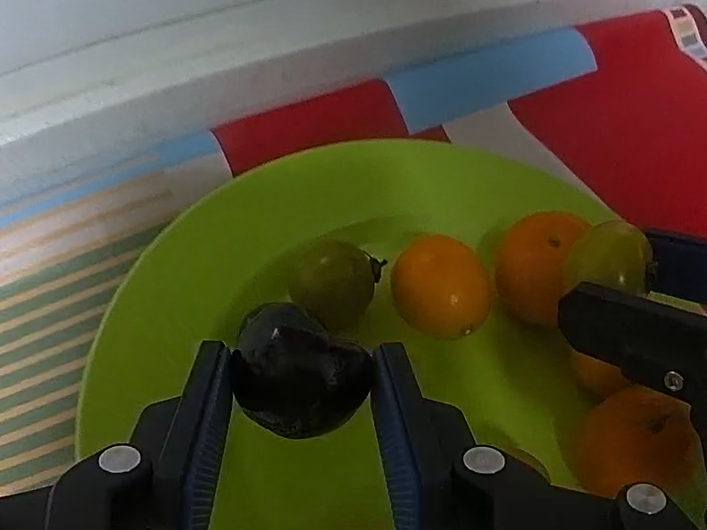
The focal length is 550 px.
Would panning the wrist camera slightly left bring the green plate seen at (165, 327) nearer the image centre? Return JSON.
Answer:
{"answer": "yes"}
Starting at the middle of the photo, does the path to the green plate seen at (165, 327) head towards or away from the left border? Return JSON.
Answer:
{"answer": "towards"}
